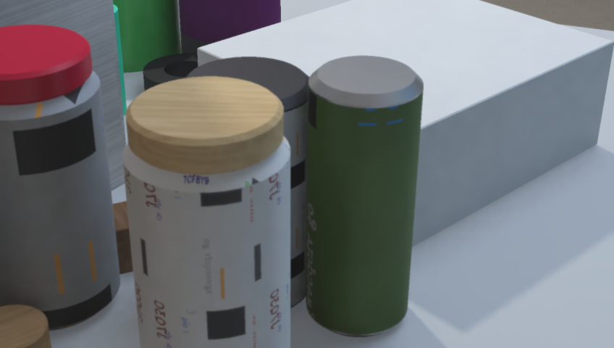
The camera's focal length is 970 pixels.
Distance, the jar near (209, 214) to the can near (361, 192) in cm? A rough figure will do. Use a full sentence.
Answer:
The real-world distance between the jar near (209, 214) and the can near (361, 192) is approximately 10 cm.
What's the range from the camera to the jar near (209, 214) in cm? A rough figure will do. Use a full sentence.
Answer:
The range from the camera to the jar near (209, 214) is 36 cm.
Say how far point (16, 42) is from point (51, 255). Report lengths in cm. A rough figure will do. Tell me briefly.
Answer:
The distance separating point (16, 42) and point (51, 255) is roughly 10 cm.
Camera-to-point (51, 255) range in cm? A rough figure will do. Tell me briefly.
Answer:
The distance between the lens and point (51, 255) is 47 cm.
From the camera's point of view, how much farther is point (427, 225) than point (218, 277) in cm? A rough figure will do. Use a full sentence.
Answer:
How much farther point (427, 225) is than point (218, 277) from the camera: 19 cm.
The can near (361, 192) — depth in cm? A rough figure will do. Use a full sentence.
Answer:
From the look of it, the can near (361, 192) is 44 cm from the camera.
Is distance camera to point (87, 173) smaller than 23 cm? True or false?
Answer:
False
